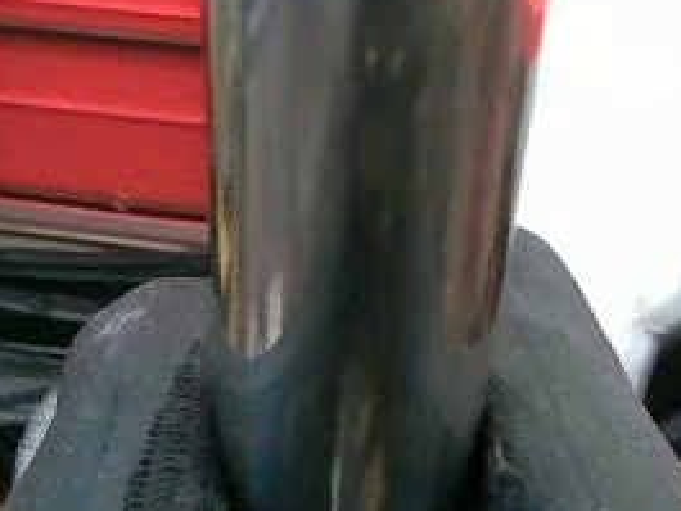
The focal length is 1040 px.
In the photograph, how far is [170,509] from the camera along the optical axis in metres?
0.064

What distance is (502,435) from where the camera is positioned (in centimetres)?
7.0

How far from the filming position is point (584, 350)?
0.078 meters

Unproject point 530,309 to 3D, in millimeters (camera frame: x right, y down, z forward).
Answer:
(14, 4, 81)

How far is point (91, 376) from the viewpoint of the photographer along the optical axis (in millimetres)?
74

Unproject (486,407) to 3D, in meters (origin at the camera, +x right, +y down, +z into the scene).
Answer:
(0.009, 0.010, 0.072)

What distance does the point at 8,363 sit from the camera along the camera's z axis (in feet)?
2.840

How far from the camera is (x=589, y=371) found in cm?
7.6

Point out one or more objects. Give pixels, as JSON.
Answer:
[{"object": "chrome broom pole", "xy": [368, 19]}]

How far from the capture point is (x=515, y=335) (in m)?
0.078

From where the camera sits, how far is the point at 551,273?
0.285 feet
